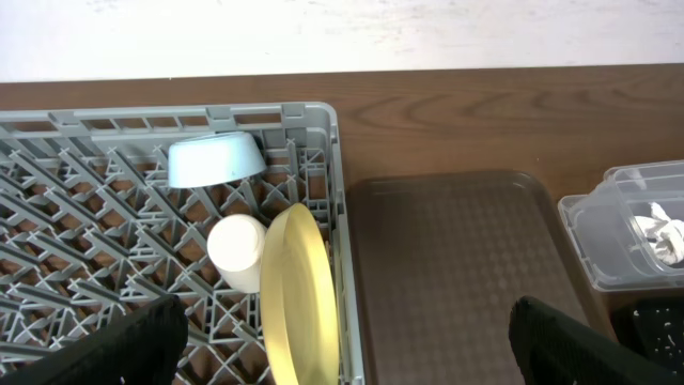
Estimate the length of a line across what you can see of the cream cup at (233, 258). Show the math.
Real size ≈ 7.8 cm
Edge pixels: (230, 286), (239, 213)
Apparent size = √((239 - 230)² + (286 - 213)²) = 74 px
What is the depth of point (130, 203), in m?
0.47
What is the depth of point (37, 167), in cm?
47.1
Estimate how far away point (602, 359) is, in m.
0.06
